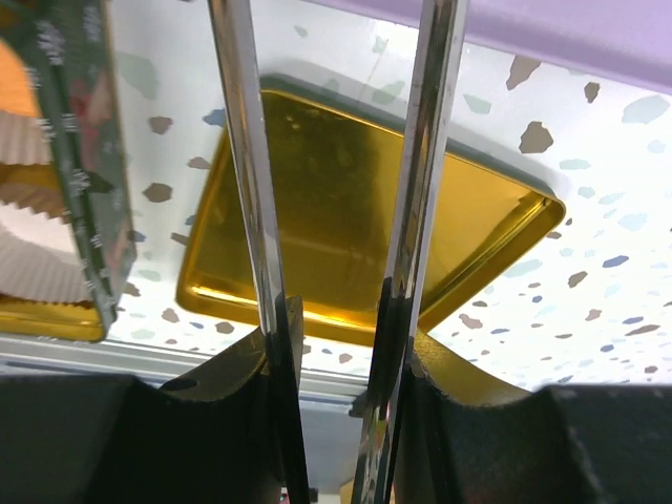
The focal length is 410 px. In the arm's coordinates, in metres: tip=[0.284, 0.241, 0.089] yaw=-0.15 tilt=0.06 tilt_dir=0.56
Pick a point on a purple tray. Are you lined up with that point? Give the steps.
Purple tray: pixel (612, 39)
Going straight down, the gripper lands at: (333, 174)
Gap right in the image: about 0.107 m
Gap up in the image: about 0.064 m
Image right, in the arm's axes = (cos(yaw), sin(yaw)) = (cos(-0.15), sin(-0.15)) = (0.989, -0.149)
Image up, in the arm's axes = (-sin(yaw), cos(yaw)) = (0.149, 0.989)
Move = gap right * image right + gap up * image up = 0.107 * (0.989, -0.149) + 0.064 * (0.149, 0.989) = (0.115, 0.047) m
New position = tip + move = (0.284, 0.241) + (0.115, 0.047) = (0.399, 0.288) m
Distance to move = sqrt(0.115^2 + 0.047^2) = 0.124 m
Lined up (within 0.02 m)? 0.124 >= 0.02, so no
